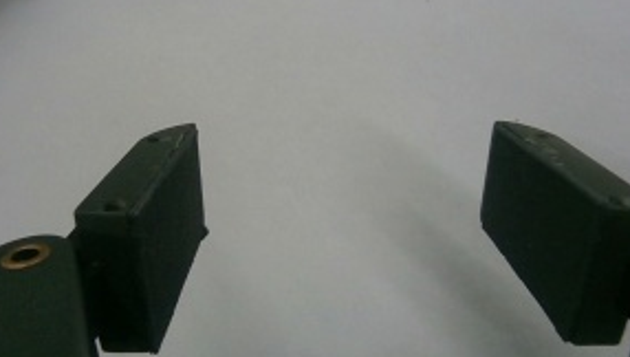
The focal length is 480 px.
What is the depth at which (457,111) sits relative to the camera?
6.53 inches

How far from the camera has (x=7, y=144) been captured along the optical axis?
27.4cm

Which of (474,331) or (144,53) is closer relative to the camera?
(474,331)

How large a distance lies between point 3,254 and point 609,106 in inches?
6.23

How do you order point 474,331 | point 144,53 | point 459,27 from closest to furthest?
point 474,331 → point 459,27 → point 144,53

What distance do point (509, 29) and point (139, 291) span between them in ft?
0.52

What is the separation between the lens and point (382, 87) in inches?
7.25

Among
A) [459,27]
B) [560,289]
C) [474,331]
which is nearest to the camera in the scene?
[560,289]

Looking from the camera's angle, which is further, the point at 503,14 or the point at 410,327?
the point at 503,14

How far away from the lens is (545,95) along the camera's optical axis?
0.509 feet

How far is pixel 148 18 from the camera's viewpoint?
28.0cm

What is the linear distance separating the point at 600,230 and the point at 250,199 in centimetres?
13.0

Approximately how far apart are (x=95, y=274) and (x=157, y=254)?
0.01 metres

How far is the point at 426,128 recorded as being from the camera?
6.57 inches

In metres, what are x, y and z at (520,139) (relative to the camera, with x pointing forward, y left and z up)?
(0.093, -0.040, 0.008)

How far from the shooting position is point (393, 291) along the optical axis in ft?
0.47

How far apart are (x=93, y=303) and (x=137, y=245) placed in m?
0.01

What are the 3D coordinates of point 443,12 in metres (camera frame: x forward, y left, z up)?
(0.191, -0.052, 0.067)

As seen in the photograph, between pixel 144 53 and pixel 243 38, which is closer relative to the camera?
pixel 243 38

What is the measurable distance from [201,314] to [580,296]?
12.4cm

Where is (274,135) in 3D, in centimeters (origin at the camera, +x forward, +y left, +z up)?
(19.4, 1.6, 1.7)

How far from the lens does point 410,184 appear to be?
0.16 m

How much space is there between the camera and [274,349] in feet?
0.49
